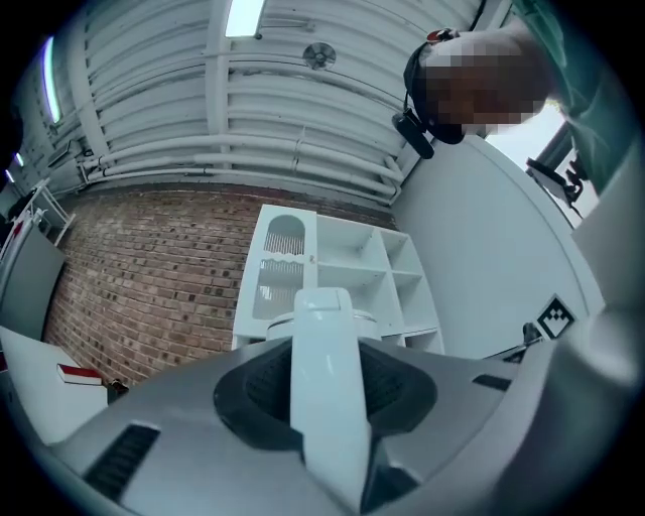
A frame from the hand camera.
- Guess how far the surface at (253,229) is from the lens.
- 1.11m
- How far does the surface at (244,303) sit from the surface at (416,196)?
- 1.73m
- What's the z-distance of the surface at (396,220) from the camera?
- 1.65m
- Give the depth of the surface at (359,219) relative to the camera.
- 1.50m
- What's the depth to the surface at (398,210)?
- 1.63m
